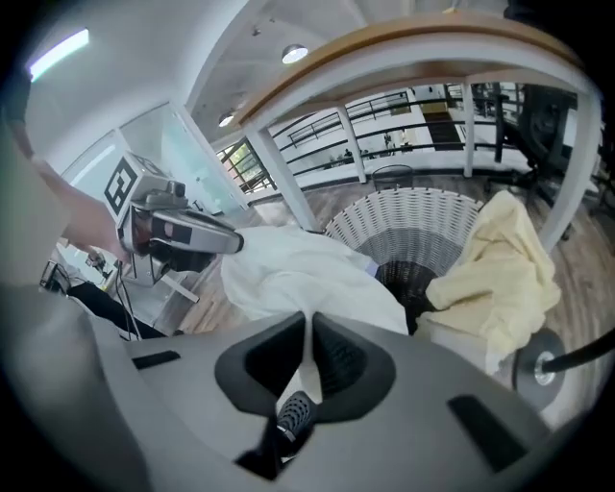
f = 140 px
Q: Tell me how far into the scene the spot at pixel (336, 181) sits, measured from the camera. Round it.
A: roughly 1.40 m
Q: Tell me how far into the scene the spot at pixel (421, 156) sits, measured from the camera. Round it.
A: roughly 1.02 m
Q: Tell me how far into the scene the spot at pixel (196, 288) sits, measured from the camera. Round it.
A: roughly 1.30 m
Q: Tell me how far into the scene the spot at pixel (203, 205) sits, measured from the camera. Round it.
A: roughly 3.24 m
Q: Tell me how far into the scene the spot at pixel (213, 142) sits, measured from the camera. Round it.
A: roughly 3.69 m
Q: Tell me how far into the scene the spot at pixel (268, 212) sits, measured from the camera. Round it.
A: roughly 1.78 m
